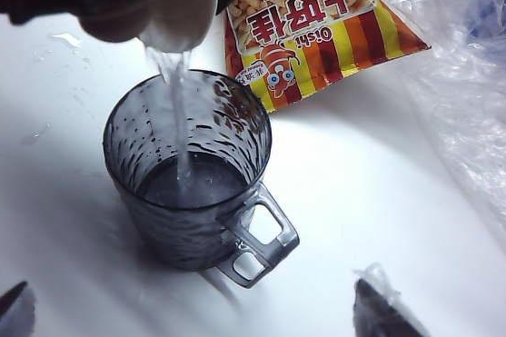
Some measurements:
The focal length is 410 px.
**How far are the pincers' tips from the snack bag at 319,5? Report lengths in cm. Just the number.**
24.6

